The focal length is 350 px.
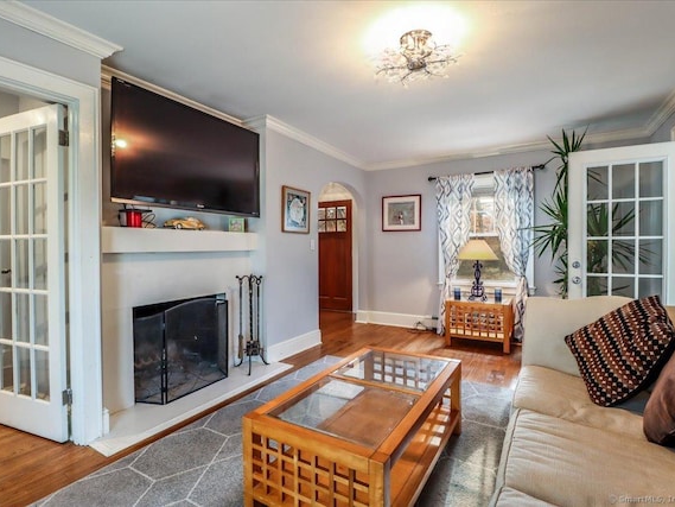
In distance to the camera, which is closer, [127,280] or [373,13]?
[373,13]

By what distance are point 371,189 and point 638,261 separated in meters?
3.18

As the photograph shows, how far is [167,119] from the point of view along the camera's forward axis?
2.51 metres

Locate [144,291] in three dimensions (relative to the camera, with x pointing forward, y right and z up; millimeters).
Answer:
(2556, -1422, -279)

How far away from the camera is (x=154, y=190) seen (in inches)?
95.8

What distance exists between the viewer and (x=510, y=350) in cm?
388

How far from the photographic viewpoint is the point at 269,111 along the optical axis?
312 cm

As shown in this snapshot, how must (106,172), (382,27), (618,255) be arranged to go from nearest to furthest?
(382,27)
(106,172)
(618,255)

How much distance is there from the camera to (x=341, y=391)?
6.20 ft

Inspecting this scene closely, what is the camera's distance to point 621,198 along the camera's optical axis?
3.01 meters

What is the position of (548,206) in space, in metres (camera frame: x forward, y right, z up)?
(4.03, 2.42, 0.54)

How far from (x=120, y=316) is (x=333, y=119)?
95.3 inches

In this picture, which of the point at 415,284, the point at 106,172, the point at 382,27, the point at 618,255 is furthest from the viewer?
the point at 415,284

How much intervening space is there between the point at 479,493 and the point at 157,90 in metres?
3.25

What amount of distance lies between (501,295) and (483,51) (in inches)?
108

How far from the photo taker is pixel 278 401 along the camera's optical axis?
61.8 inches

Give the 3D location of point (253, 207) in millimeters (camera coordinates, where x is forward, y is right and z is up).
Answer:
(3271, -792, 433)

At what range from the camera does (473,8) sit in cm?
175

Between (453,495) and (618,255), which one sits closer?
(453,495)

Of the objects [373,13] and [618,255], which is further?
[618,255]

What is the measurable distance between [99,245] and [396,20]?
2.09 metres

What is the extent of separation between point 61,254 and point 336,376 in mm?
1702

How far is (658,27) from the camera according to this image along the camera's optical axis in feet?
6.34
